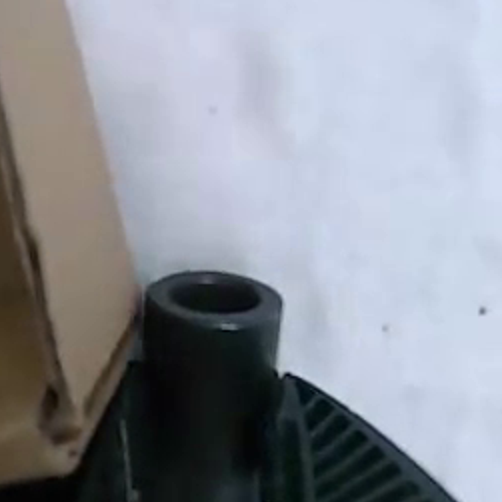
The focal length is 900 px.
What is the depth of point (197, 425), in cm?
11.5
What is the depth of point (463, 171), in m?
0.118
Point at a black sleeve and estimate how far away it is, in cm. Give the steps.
Location: (207, 403)
Endpoints: (131, 403), (272, 419)
Size in the image = sqrt((272 - 131)^2 + (419 - 403)^2) = 142 px
Physical size ≈ 1.9 cm
Distance from the camera = focal length * physical size / size in the image = 900 * 1.9 / 142 = 12.0 cm
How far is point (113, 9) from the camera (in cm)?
11.3
